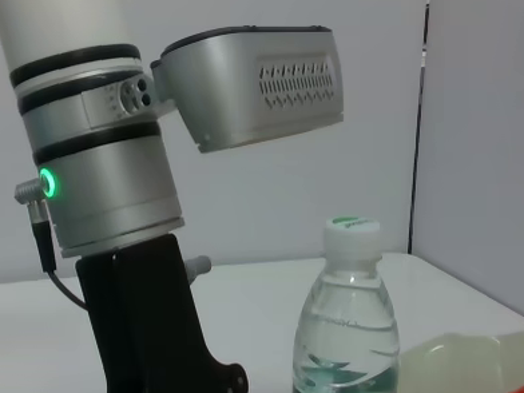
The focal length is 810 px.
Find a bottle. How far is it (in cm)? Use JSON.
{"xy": [346, 337], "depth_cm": 44.4}
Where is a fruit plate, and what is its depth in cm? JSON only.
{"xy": [453, 374], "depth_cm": 58.8}
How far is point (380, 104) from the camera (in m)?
0.958
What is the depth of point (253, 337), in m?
0.747
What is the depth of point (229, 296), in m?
0.853
